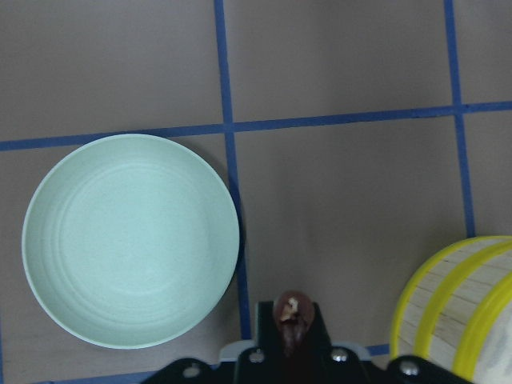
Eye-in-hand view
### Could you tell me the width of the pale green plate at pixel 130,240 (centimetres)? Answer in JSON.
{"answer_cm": 20.1}

